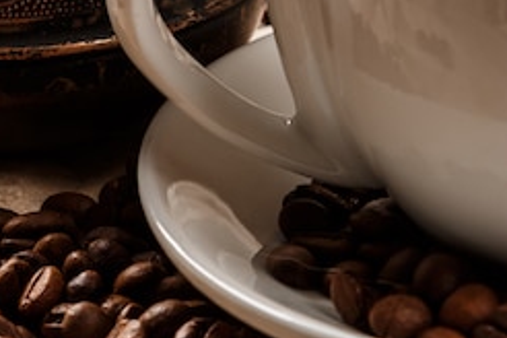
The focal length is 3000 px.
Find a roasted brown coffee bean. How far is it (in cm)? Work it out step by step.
Pixel: (312, 209)
Edge pixels: (279, 217), (349, 203)
Span in the image = sqrt((349 - 279)**2 + (217 - 203)**2) = 71 px
Physical span ~ 1.1 cm
Distance = focal length * physical span / span in the image = 3000 * 1.1 / 71 = 46.5 cm
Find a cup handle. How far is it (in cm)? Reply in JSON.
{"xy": [289, 17], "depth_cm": 47.2}
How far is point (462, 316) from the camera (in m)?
0.444
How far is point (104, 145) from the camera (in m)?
0.532
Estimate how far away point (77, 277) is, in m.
0.483
